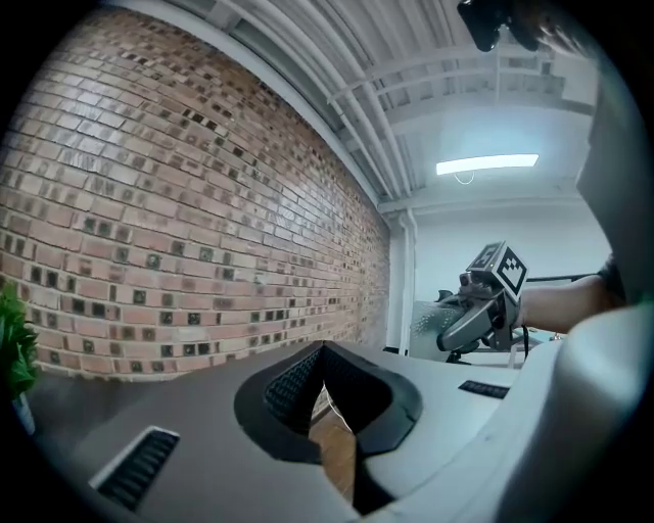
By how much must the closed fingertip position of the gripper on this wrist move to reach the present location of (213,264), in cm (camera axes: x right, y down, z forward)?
(-42.7, -4.5, 39.3)

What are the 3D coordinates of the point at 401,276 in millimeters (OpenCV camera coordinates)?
(1390, 266, 2672)

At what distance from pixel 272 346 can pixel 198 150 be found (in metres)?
0.933

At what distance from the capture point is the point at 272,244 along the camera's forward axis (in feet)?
2.394

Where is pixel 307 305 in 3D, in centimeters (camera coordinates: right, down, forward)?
(-11.2, 27.0, 91.9)

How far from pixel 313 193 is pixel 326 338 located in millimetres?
1037

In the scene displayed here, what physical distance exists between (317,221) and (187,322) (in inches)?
35.06

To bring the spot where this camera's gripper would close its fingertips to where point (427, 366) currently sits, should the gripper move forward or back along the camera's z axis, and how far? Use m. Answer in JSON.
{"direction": "back", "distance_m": 0.052}

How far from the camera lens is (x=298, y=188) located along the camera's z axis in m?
0.881

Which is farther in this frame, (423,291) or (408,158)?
(423,291)

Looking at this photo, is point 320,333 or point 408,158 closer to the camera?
point 320,333

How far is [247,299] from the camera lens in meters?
0.614

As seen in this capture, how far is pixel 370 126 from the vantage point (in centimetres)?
103.6

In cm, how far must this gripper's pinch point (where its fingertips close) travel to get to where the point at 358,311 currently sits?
153.0

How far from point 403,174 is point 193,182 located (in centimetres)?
198.2

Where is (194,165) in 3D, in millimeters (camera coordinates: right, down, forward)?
(-492, -362, 420)

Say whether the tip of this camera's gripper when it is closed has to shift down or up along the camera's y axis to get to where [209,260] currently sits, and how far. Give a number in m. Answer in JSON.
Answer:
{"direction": "up", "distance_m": 0.057}

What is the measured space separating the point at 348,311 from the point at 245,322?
96.3 cm

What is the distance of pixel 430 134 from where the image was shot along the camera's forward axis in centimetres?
129.9

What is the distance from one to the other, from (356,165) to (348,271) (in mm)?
1247

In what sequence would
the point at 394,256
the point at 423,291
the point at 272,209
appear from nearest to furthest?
the point at 272,209, the point at 423,291, the point at 394,256

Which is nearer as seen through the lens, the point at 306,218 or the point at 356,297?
the point at 306,218

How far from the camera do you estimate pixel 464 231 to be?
2039 mm

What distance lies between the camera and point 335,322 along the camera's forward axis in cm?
118.1

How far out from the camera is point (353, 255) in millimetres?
1458

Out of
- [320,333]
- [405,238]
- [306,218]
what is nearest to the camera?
[306,218]

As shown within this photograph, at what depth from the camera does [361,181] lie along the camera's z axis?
5.610 feet
